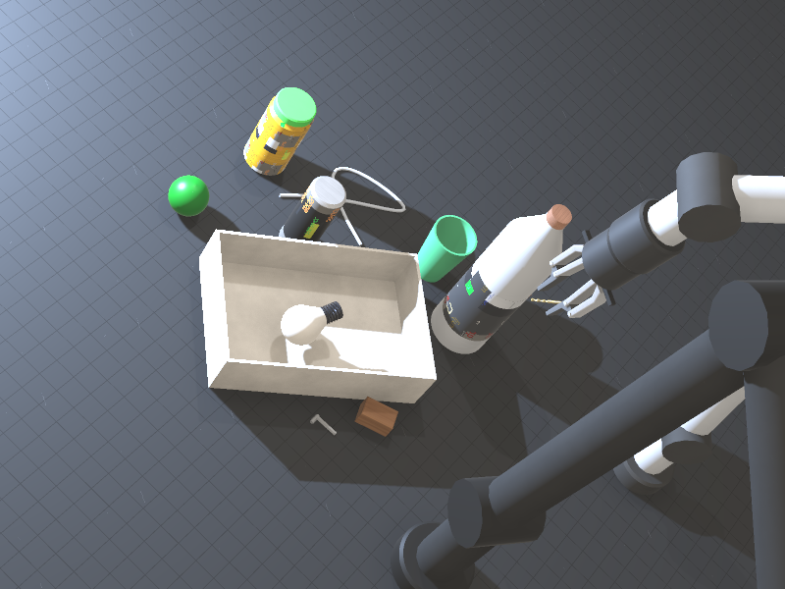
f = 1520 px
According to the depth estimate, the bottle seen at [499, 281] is 2.06m from the camera.
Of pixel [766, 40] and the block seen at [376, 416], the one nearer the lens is the block seen at [376, 416].
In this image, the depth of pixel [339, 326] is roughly 2.14m.
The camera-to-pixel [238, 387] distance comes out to 2.01m.
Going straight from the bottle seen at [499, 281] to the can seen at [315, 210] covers 0.27m.
